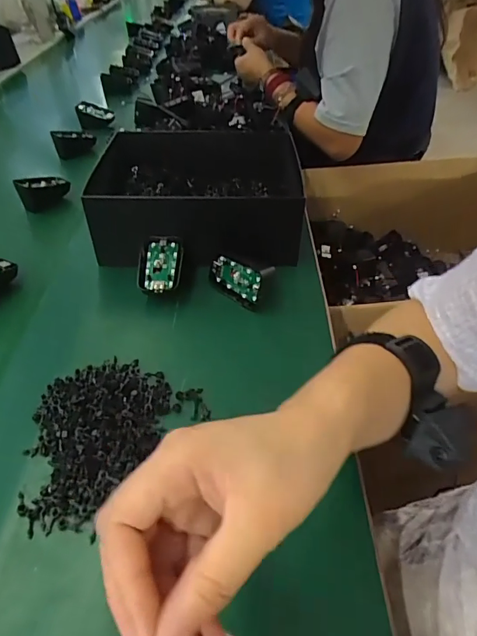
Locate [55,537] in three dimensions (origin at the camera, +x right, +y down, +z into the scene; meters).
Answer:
(-0.120, 0.143, 0.285)

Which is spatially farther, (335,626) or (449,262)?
(449,262)

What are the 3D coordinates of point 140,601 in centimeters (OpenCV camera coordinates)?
(-3.7, 10.7, 16.5)

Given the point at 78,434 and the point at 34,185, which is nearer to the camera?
the point at 78,434

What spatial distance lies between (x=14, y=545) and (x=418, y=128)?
37.35 inches

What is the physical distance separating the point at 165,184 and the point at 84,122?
32.5 cm

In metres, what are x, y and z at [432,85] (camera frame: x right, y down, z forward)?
(0.367, -0.440, 0.826)

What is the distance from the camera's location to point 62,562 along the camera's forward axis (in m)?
0.275

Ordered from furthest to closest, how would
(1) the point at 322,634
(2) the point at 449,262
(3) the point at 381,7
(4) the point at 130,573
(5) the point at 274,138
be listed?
(2) the point at 449,262
(3) the point at 381,7
(5) the point at 274,138
(1) the point at 322,634
(4) the point at 130,573

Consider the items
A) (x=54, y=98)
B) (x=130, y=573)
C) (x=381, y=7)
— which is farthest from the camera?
(x=54, y=98)

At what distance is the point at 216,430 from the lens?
192mm

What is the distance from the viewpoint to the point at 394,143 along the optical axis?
86.2cm

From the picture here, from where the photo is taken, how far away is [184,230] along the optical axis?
462 millimetres

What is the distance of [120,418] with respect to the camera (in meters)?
0.338

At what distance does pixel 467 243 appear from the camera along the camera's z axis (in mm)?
942

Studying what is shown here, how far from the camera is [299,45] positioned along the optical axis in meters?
0.935

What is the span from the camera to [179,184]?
0.576 m

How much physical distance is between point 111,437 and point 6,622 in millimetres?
119

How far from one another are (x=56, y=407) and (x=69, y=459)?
0.169 ft

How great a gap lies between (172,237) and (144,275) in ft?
0.176

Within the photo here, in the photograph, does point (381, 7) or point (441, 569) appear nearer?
point (441, 569)

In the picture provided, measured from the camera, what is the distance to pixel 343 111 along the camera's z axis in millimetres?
764

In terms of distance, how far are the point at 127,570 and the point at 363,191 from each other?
2.782 ft
